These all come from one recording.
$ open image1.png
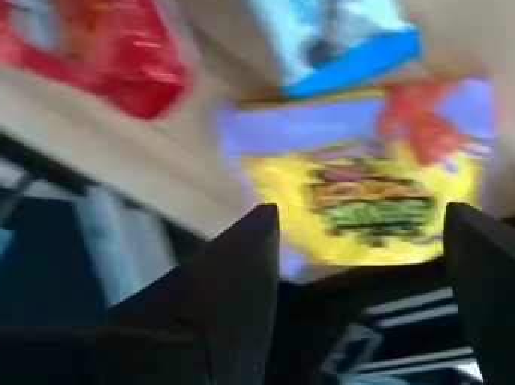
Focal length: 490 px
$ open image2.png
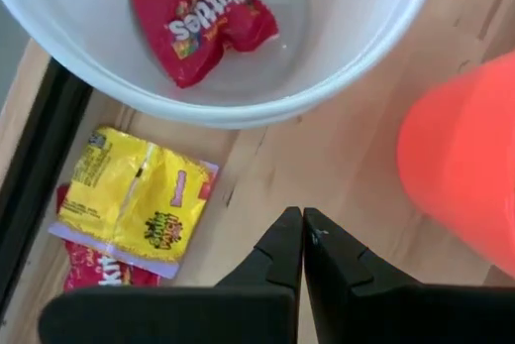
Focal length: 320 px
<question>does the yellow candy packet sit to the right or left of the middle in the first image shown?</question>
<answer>Right</answer>
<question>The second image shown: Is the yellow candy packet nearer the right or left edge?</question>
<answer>Left</answer>
